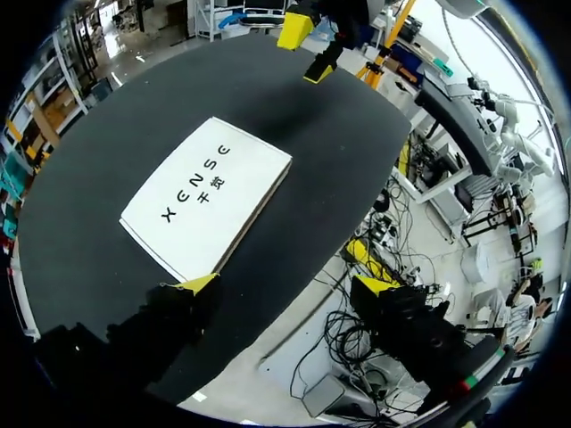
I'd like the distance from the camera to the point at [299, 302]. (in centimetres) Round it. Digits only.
85
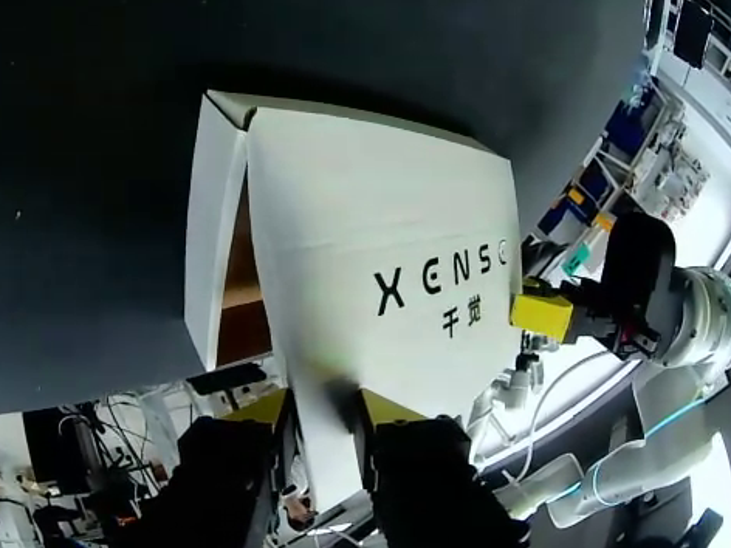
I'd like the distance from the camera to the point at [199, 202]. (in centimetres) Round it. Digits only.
12
